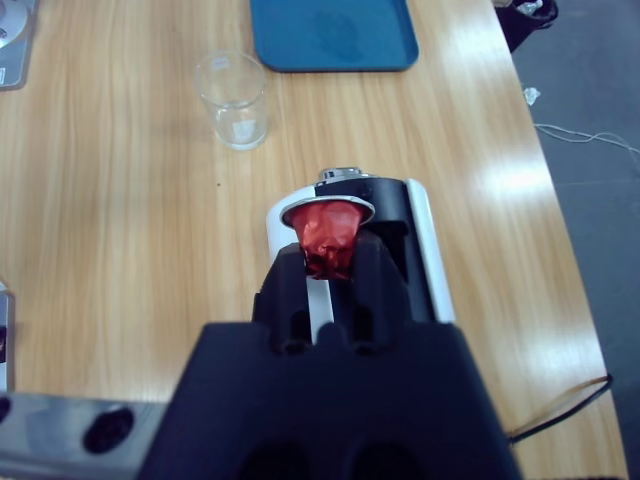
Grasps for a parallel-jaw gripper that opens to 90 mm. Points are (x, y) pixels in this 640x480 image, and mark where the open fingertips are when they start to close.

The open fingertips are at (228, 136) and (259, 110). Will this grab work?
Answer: No

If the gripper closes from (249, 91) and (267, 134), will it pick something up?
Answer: Yes

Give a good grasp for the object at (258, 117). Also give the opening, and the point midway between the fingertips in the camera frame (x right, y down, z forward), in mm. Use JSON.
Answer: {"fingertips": [[201, 121], [274, 109]], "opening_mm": 82, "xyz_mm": [-102, -157, 336]}

